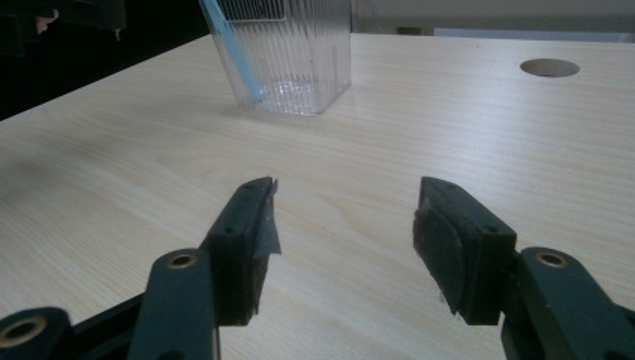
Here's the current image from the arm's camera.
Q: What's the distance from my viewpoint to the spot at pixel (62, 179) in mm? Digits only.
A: 275
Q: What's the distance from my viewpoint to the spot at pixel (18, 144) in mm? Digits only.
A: 337
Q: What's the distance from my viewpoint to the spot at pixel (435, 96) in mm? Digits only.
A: 302
